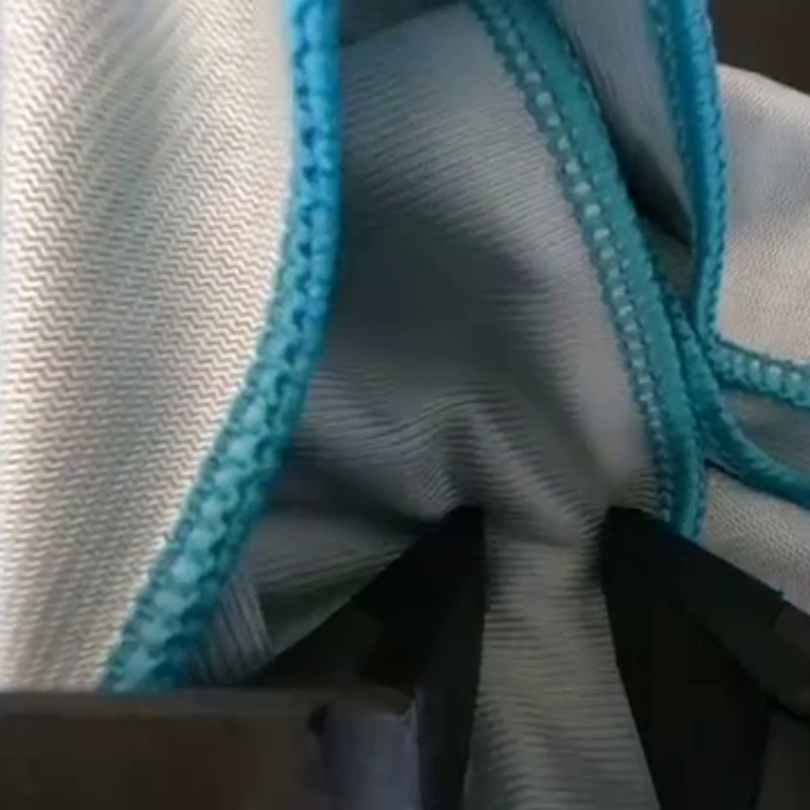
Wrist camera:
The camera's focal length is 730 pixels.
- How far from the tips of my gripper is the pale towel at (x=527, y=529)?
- 0.5 centimetres
